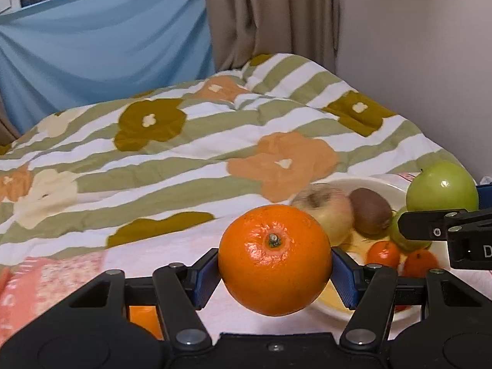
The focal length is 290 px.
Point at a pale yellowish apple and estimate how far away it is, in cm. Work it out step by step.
Position in the image: (326, 210)
Edges: (306, 187), (351, 232)
Span in pixels = √((351 − 306)² + (232 − 187)²) = 64 px
Physical span ≈ 6.7 cm
Depth = focal length × physical span / span in pixels = 290 × 6.7 / 64 = 30.4 cm
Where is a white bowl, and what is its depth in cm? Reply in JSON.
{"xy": [378, 185], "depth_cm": 35.6}
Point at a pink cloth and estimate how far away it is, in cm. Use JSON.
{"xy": [157, 256], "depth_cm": 31.6}
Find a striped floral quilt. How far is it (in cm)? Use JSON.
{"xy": [203, 152], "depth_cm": 76.0}
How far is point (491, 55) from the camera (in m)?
0.620
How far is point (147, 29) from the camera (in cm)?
110.7
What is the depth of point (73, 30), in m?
0.928
